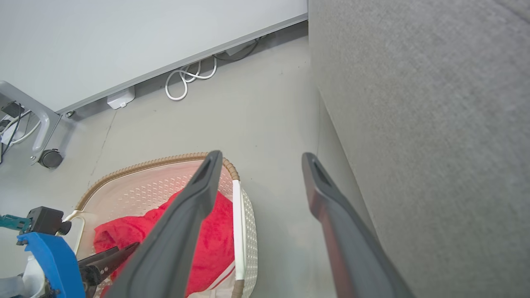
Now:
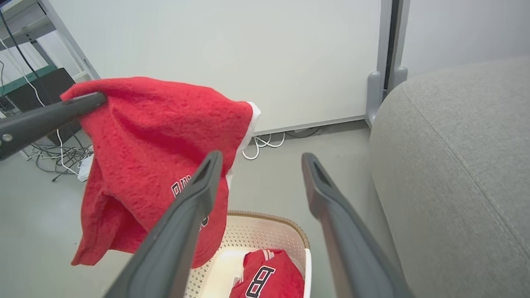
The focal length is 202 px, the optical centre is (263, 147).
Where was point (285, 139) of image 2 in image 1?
[217, 66]
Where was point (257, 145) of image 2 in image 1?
[184, 80]
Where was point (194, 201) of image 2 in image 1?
on the gripper
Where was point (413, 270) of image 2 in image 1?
[375, 196]
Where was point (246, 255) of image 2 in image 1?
hidden
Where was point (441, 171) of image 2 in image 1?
[417, 13]
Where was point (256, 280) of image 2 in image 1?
hidden
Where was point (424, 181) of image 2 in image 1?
[385, 49]
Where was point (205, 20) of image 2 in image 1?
out of view
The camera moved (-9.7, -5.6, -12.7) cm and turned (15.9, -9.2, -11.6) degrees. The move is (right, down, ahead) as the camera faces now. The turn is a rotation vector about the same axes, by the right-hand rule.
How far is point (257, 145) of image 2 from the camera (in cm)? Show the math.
In image 1: (184, 80)
Lens distortion: small
With the camera's turn undone = (184, 80) rotated by (-15.9, 9.2, 11.6) degrees = (231, 130)
Parallax in x = 231 - 257 = -26 px
Pixels from centre = 231 - 263 = -32 px
Depth = (focal length * move right - pixels from centre * move ahead) / parallax = (202 * (-9.7) - (-32) * (-12.7)) / (-26) = (-1959.4 - 406.4) / (-26) = -2365.8 / (-26) = 91.0 cm
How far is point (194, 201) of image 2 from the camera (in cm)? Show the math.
In image 1: it moves with the camera, so can't triangulate
Depth by eye: about 7.6 cm
